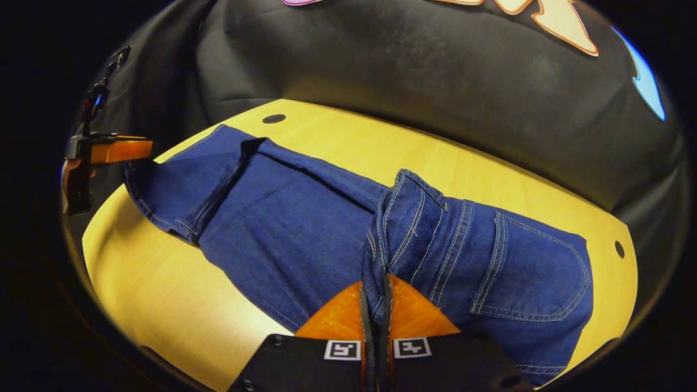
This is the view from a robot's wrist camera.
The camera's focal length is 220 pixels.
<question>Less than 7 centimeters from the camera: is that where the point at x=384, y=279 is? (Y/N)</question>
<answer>N</answer>
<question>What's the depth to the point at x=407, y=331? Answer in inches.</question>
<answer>Around 3.0 inches.</answer>
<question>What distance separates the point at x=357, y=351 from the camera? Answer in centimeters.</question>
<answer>I'd say 5.9 centimeters.</answer>
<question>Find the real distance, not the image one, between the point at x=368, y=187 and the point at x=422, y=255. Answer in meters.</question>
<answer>Just about 0.106 meters.</answer>
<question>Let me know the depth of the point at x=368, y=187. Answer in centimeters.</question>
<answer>About 22.9 centimeters.</answer>
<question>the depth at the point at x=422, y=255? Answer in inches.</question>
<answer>Around 6.0 inches.</answer>
